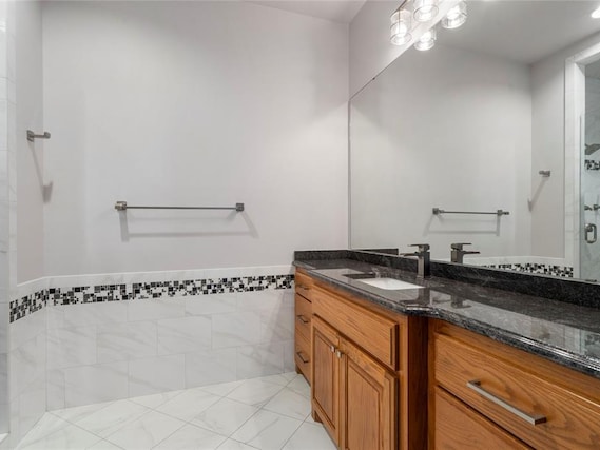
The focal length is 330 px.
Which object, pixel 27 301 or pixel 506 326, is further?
pixel 27 301

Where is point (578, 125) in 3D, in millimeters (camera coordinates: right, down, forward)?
(891, -317, 1009)

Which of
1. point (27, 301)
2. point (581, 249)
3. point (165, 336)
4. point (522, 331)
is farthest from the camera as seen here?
point (165, 336)

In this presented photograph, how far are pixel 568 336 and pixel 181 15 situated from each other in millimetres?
2552

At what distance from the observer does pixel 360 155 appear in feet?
7.88

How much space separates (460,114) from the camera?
5.09 ft

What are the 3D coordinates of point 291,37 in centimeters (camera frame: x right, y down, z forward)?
(-6, -137, 238)

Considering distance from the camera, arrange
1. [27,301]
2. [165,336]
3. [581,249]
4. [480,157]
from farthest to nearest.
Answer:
1. [165,336]
2. [27,301]
3. [480,157]
4. [581,249]

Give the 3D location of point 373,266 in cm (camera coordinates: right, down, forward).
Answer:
(48, 27, 210)

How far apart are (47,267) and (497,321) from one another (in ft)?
7.46

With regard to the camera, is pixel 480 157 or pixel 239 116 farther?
pixel 239 116

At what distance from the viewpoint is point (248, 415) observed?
183 centimetres

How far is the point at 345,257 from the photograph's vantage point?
2.49 m

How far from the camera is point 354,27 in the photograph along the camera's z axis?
2.43m

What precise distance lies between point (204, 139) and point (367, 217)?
124 centimetres

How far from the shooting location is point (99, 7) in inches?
79.1

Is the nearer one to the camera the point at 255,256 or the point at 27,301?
the point at 27,301

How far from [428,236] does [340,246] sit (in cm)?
89

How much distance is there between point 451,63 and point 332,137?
1032mm

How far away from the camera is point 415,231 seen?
1.81 metres

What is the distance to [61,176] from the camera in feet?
6.48

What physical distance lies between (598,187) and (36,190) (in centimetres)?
252

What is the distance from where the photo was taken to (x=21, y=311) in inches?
66.5
